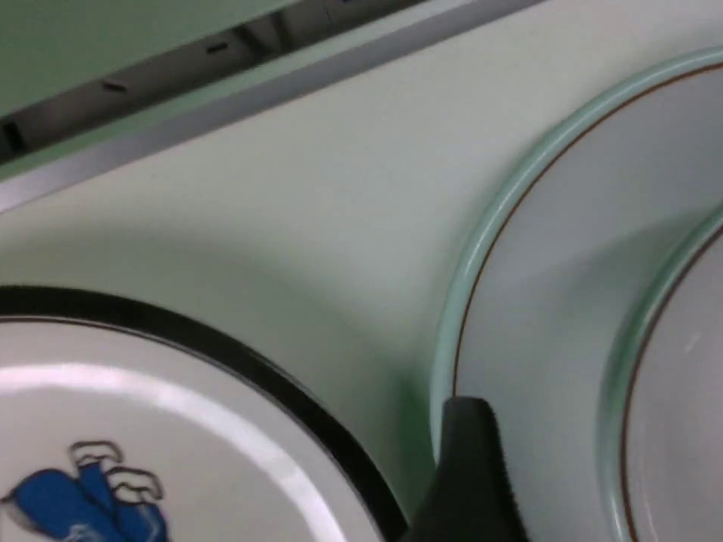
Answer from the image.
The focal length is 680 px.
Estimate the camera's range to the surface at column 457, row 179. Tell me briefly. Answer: The surface at column 457, row 179 is at a depth of 16.5 cm.
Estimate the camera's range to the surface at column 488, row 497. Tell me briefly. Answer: The surface at column 488, row 497 is at a depth of 8.7 cm.
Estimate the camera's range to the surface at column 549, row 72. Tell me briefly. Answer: The surface at column 549, row 72 is at a depth of 16.6 cm.
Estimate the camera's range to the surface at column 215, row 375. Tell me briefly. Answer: The surface at column 215, row 375 is at a depth of 14.0 cm.
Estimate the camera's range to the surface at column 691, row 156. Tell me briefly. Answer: The surface at column 691, row 156 is at a depth of 16.3 cm.
